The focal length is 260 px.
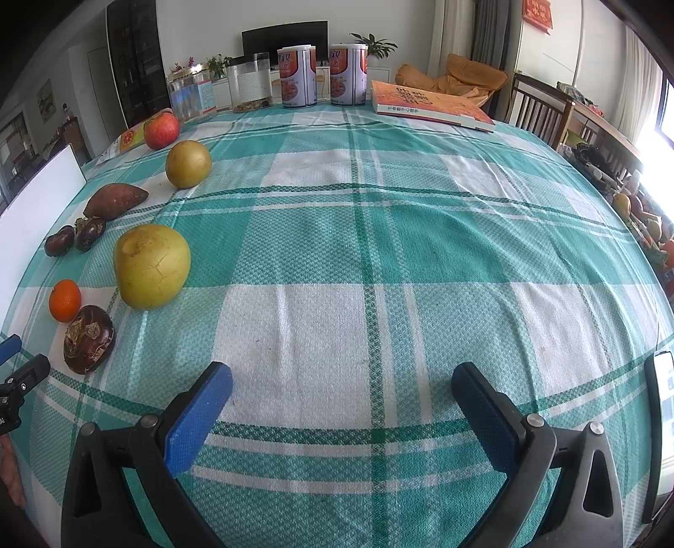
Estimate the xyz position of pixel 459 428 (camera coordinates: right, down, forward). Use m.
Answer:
(0.052, 0.060, 0.094)

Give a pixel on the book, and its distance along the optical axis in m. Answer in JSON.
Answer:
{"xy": [430, 105], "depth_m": 0.322}

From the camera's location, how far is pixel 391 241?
16.0 cm

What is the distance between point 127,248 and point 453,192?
0.776 feet

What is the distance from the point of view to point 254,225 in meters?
0.171

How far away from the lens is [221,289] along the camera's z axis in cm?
13.8

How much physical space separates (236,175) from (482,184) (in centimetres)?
23.7

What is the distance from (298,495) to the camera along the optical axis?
7.8cm

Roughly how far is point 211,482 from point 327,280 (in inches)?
4.65

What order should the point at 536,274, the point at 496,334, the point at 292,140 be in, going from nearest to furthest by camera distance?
the point at 496,334 < the point at 536,274 < the point at 292,140

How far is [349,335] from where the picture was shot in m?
0.122

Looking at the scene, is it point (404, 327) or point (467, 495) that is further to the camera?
point (404, 327)

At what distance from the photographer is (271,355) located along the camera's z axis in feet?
0.378

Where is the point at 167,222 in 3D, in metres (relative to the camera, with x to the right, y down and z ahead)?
(-0.142, -0.055, 0.174)

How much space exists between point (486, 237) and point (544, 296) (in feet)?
0.199

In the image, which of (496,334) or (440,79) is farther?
(440,79)

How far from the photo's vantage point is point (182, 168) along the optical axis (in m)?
0.188

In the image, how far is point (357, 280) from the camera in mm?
142
